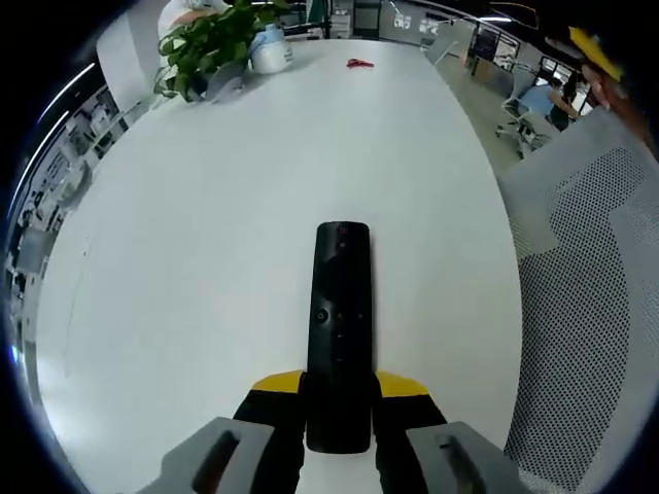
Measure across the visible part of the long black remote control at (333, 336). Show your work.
Actual size ~ 3.4 cm
Edge pixels: (308, 336), (372, 338)
Apparent size = sqrt((372 - 308)**2 + (338 - 336)**2) = 64 px
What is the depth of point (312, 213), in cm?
17.5
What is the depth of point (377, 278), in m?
0.151
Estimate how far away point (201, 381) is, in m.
0.118
